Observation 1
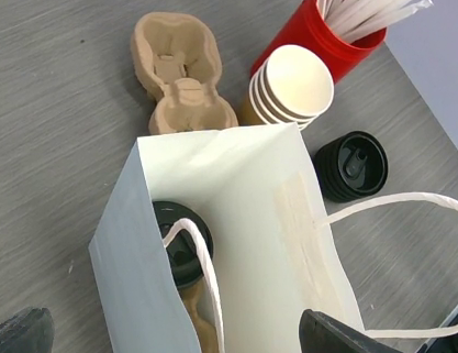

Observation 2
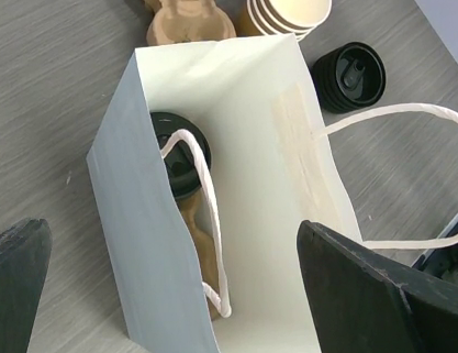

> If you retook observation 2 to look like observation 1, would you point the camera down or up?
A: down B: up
B
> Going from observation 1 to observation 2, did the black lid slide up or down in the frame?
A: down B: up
B
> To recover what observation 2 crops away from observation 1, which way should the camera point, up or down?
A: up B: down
A
